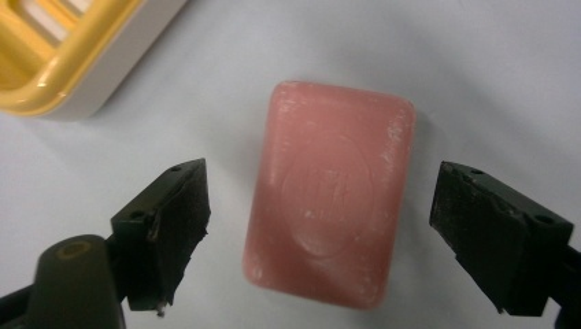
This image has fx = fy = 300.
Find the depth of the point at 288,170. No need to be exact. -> about 10 cm
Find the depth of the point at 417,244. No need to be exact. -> about 13 cm
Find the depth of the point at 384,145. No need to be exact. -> about 10 cm
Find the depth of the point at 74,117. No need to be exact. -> about 13 cm
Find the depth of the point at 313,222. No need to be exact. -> about 10 cm
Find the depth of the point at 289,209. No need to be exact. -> about 10 cm
